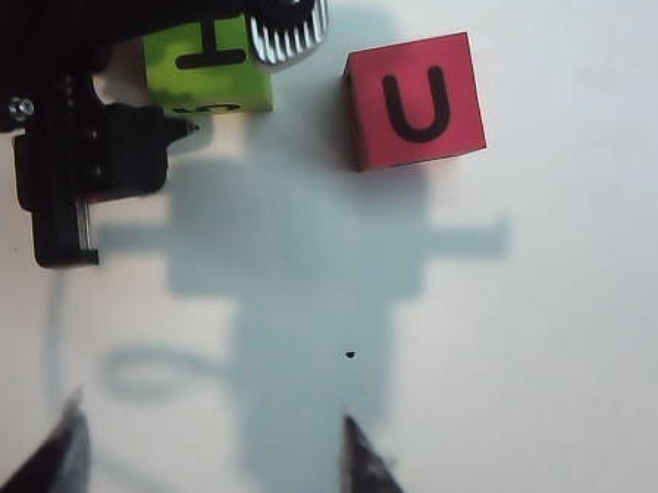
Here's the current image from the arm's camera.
Question: Turn the picture a quarter turn counterclockwise: would the red block @ (x=414, y=96) be above or below the green block @ (x=201, y=71)?
Answer: above

Question: Which side of the frame should the arm head for if it wants to avoid the green block @ (x=201, y=71): right or left?
Answer: right

